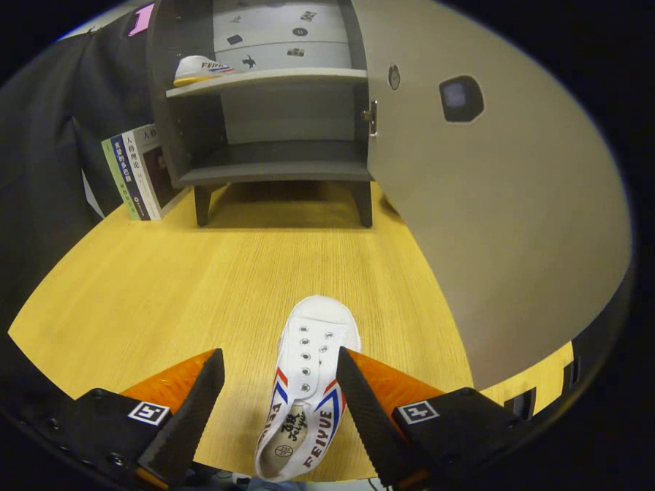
How much farther the point at (90, 236) is than the point at (110, 378) from the camera: 23.2 cm.
The distance from the camera to the point at (236, 156) is 42.8 cm.
Between the point at (209, 236) and the table near (240, 309), the distance is 18.8 cm.
